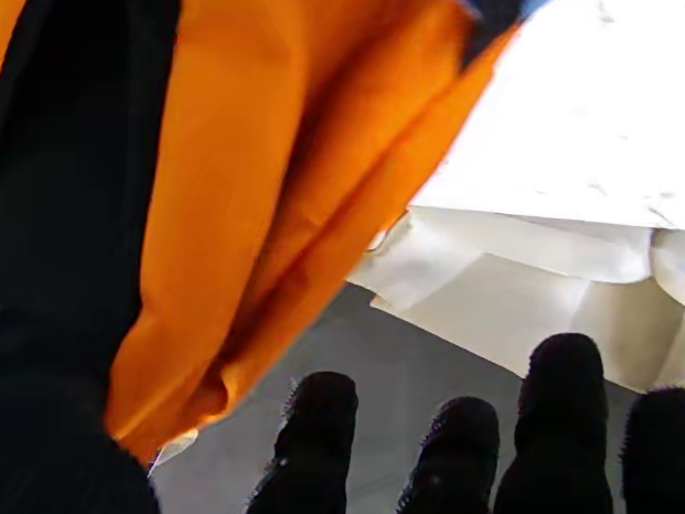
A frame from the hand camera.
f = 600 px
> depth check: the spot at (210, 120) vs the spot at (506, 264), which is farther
spot at (506, 264)
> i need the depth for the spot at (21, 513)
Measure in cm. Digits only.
6.1
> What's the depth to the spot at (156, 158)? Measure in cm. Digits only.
11.7
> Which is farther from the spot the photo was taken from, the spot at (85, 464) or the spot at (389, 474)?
spot at (389, 474)
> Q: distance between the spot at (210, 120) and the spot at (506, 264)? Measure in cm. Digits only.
76.6
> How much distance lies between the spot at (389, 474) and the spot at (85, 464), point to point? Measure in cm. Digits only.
73.1
